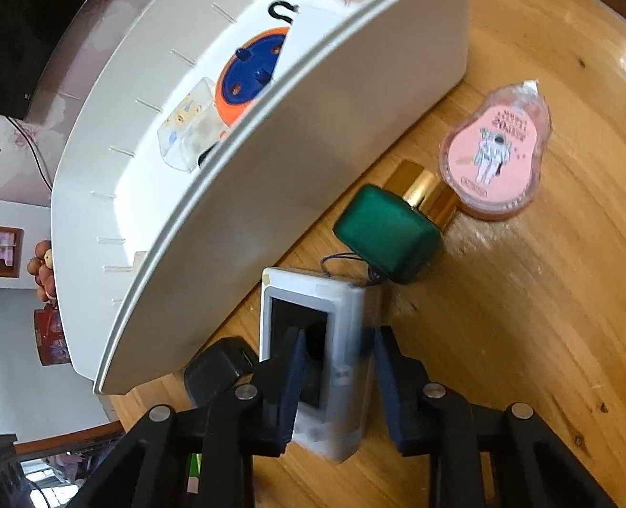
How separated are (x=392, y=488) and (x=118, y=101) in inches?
13.65

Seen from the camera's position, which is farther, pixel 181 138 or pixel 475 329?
pixel 181 138

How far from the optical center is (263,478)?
0.508 feet

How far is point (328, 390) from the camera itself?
0.365 feet

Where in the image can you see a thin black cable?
[35, 156]

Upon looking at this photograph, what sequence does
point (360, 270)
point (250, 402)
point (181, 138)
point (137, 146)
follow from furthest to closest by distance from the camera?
point (137, 146) > point (181, 138) > point (360, 270) > point (250, 402)

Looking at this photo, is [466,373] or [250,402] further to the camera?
[466,373]

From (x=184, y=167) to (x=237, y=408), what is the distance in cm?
17.5

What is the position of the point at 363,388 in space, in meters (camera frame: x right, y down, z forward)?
(0.021, 0.059, 0.119)

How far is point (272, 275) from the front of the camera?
0.130m

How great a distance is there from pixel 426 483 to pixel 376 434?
0.134 ft

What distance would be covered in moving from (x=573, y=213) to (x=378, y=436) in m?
0.140

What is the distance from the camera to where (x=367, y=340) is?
11.6 centimetres

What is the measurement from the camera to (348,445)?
114mm

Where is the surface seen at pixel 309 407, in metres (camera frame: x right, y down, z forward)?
(-0.003, 0.066, 0.116)

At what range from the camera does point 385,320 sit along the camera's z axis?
128mm

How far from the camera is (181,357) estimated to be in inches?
6.83

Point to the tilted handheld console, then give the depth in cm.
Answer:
[319,352], 11.6 cm

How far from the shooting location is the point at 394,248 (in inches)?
4.20
